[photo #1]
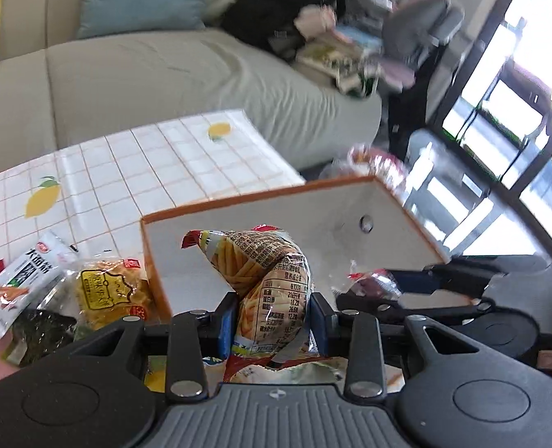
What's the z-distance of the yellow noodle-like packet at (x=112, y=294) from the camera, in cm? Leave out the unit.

27.0

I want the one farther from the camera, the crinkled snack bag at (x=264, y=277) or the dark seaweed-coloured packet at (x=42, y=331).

dark seaweed-coloured packet

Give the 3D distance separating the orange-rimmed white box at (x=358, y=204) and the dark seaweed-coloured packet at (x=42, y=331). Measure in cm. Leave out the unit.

41.8

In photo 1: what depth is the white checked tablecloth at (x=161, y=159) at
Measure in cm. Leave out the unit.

46.1

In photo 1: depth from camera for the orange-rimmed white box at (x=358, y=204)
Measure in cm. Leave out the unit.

41.6

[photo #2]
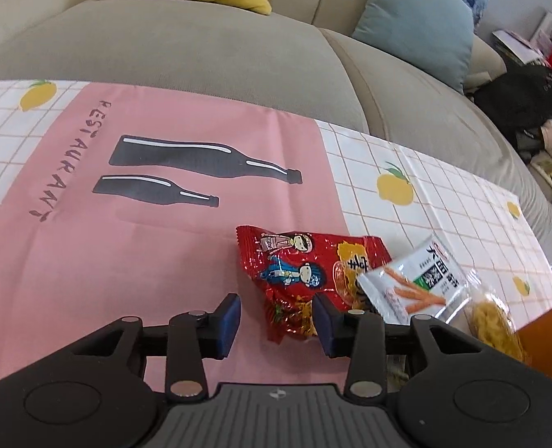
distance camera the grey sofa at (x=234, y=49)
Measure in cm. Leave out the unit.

44.5

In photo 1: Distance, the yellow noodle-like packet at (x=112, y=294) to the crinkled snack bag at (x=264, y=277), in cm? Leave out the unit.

21.8

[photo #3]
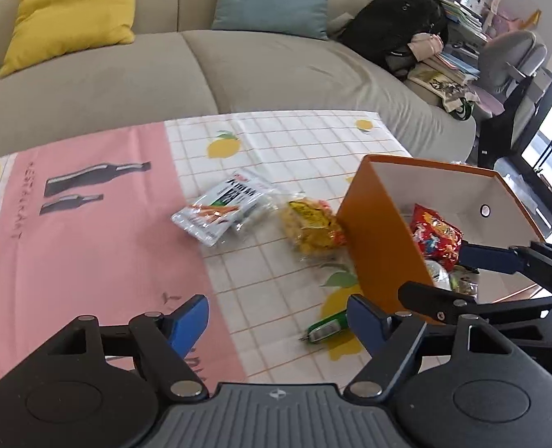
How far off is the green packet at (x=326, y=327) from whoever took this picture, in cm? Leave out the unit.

29.8

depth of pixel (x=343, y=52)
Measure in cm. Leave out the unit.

94.6

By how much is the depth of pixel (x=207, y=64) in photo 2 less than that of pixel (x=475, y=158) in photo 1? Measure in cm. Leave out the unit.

127.3

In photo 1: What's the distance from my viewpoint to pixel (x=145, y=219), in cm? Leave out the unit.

24.3

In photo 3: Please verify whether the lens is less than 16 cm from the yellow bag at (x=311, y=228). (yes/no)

No.

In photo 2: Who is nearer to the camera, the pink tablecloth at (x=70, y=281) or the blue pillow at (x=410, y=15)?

pink tablecloth

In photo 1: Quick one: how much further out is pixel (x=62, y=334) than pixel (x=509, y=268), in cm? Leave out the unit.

7.3

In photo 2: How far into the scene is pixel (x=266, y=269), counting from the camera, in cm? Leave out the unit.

18.5

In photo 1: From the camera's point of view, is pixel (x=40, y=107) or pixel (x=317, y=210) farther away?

pixel (x=40, y=107)

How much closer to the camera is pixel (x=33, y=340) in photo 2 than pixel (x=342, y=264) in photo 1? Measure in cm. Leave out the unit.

29.3

